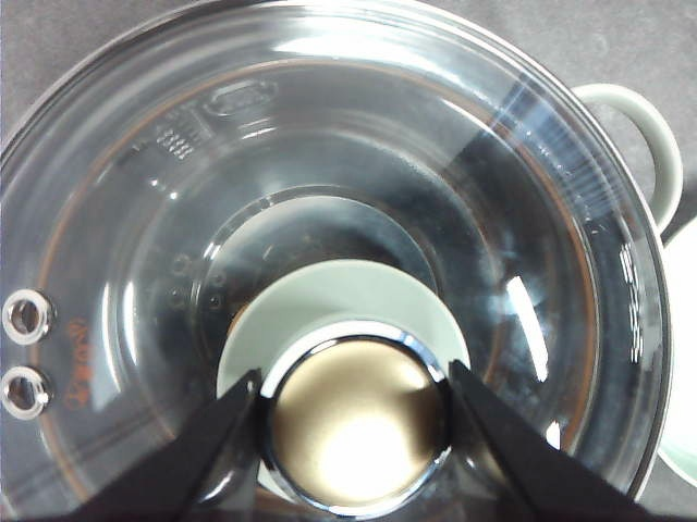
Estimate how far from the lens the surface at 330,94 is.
19.4 centimetres
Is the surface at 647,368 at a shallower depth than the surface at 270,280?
yes
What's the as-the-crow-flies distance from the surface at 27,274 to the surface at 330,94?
12.3 centimetres
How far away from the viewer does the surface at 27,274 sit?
16.1 centimetres
